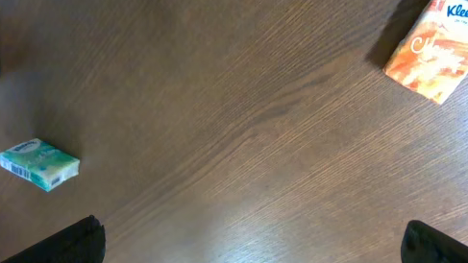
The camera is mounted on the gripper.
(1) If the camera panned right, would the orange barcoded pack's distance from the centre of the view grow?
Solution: no
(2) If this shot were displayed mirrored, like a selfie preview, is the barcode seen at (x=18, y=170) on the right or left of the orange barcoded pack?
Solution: right
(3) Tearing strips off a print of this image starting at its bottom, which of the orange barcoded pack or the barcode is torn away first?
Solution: the barcode
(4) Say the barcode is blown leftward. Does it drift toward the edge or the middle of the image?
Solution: the edge
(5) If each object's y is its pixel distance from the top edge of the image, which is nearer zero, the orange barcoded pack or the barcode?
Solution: the orange barcoded pack
